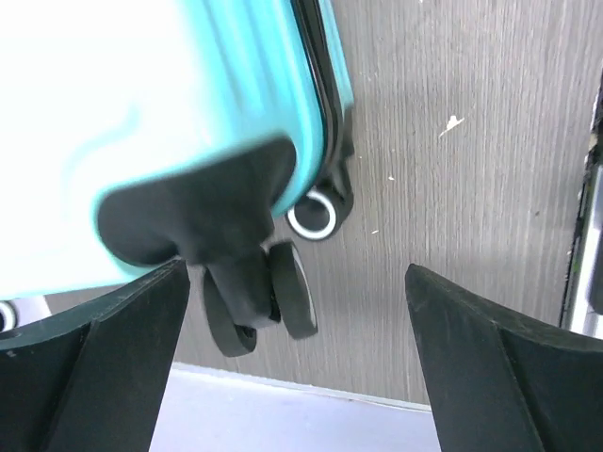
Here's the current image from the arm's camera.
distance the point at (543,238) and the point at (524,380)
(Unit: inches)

11.9 in.

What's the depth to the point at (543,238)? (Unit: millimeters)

320 mm.

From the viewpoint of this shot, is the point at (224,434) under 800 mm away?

Yes.

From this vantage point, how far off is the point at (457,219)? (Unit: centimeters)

33.8 cm.

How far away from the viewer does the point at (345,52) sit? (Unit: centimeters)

31.3 cm.

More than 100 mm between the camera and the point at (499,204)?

Yes.

